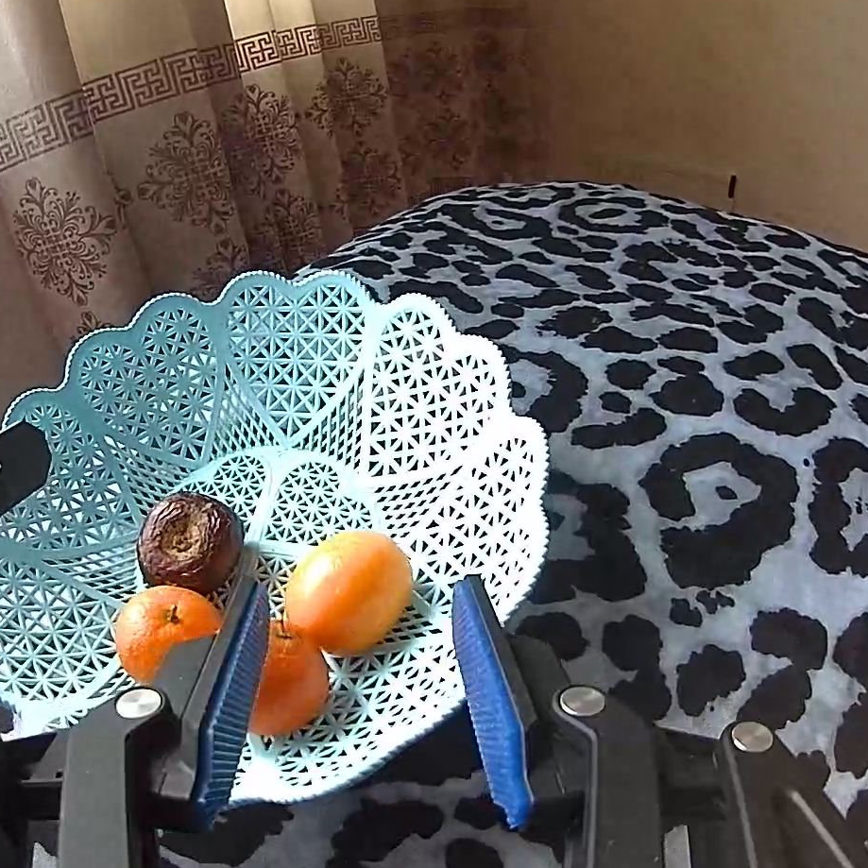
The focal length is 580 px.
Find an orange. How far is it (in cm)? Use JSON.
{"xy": [352, 586], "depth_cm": 17.5}
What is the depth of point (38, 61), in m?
0.39
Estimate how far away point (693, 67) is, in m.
1.04
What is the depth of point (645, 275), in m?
0.32
